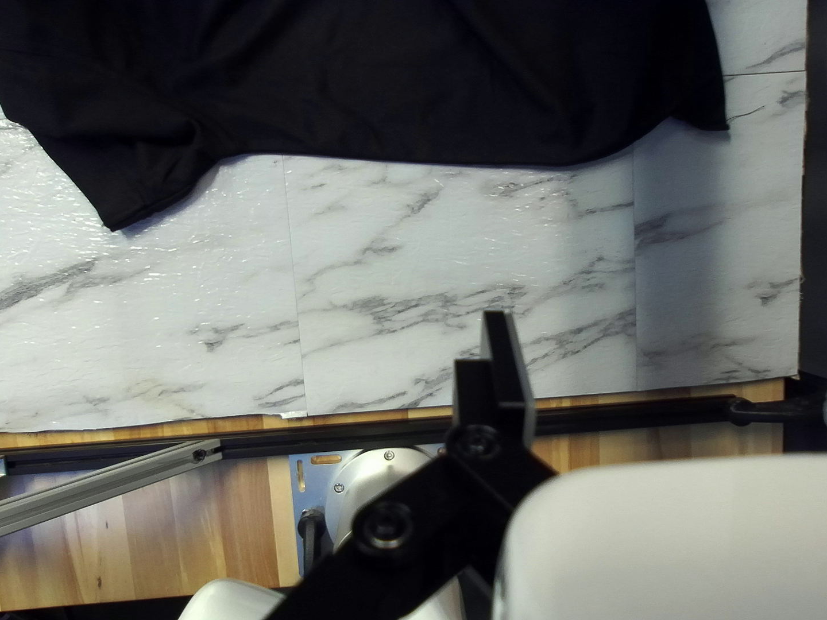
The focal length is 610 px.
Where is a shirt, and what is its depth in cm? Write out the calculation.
Location: (406, 81)
Opposite edges: (6, 115), (724, 115)
Apparent size = 724 - 6 = 718 px
Physical size ≈ 60.4 cm
Distance from the camera = focal length × physical size / apparent size = 610 × 60.4 / 718 = 51.3 cm
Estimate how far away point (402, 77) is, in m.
0.518
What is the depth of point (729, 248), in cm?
55.4
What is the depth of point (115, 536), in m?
0.574
